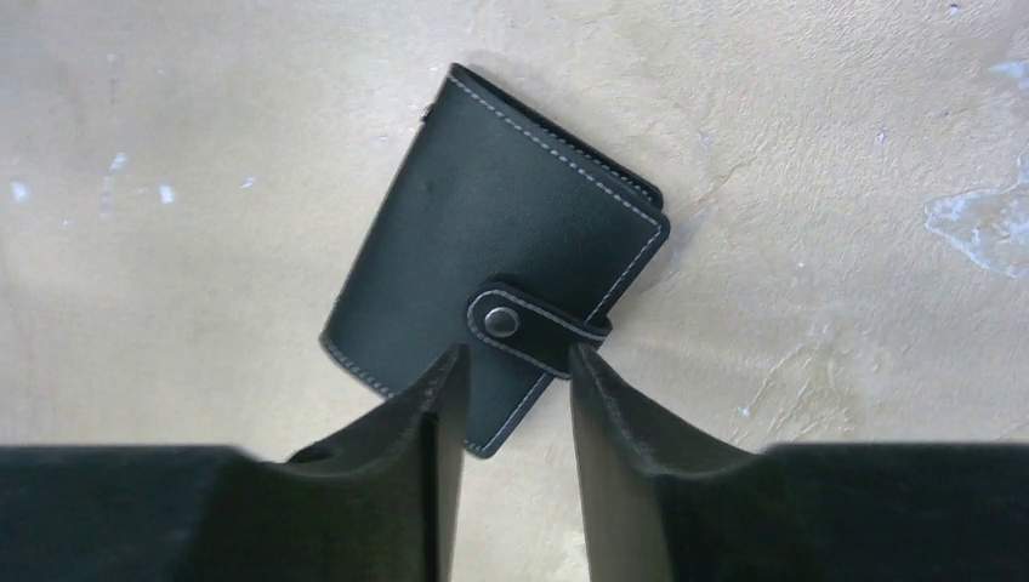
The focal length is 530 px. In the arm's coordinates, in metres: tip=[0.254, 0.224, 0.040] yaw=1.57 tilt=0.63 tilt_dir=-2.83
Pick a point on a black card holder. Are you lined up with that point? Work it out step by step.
Black card holder: pixel (519, 230)
Going straight down, the gripper lands at: (526, 340)
Offset right in the image ≈ -0.003 m
Offset up in the image ≈ 0.033 m
Image right, in the arm's axes = (cos(yaw), sin(yaw)) = (cos(1.57), sin(1.57)) = (0.001, 1.000)
Image up, in the arm's axes = (-sin(yaw), cos(yaw)) = (-1.000, 0.001)
Move = offset right * image right + offset up * image up = -0.003 * (0.001, 1.000) + 0.033 * (-1.000, 0.001) = (-0.033, -0.003) m
Goal = tip + move = (0.254, 0.224) + (-0.033, -0.003) = (0.221, 0.221) m
Distance to move = sqrt((-0.033)^2 + (-0.003)^2) = 0.033 m
Lined up (within 0.02 m)? 0.033 >= 0.02, so no
